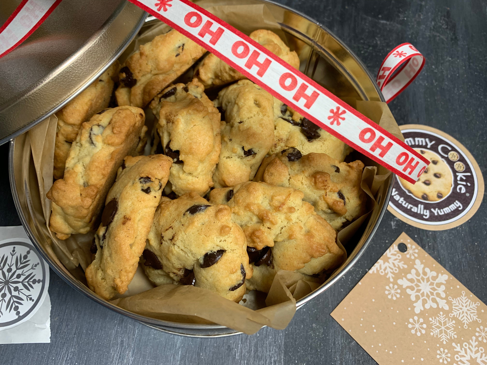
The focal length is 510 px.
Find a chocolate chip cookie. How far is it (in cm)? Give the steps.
Location: (126, 223)
Endpoints: (100, 296), (152, 155)
Span in pixels = √((152 − 100)² + (296 − 155)²) = 150 px
Actual span ≈ 7.4 cm
Distance from the camera = focal length × actual span ÷ span in pixels = 510 × 7.4 ÷ 150 = 25.2 cm
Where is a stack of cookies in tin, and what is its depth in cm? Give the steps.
Location: (198, 175)
Endpoints: (56, 141), (363, 211)
Span in pixels = √((363 − 56)² + (211 − 141)²) = 315 px
Actual span ≈ 16.6 cm
Distance from the camera = focal length × actual span ÷ span in pixels = 510 × 16.6 ÷ 315 = 26.9 cm
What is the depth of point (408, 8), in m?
0.427
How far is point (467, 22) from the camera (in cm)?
42.2
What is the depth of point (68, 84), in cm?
24.3
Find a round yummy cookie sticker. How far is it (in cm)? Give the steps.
Location: (438, 182)
Endpoints: (436, 230), (439, 131)
Span in pixels = √((439 − 436)² + (230 − 131)²) = 99 px
Actual span ≈ 6.9 cm
Distance from the camera = focal length × actual span ÷ span in pixels = 510 × 6.9 ÷ 99 = 35.5 cm
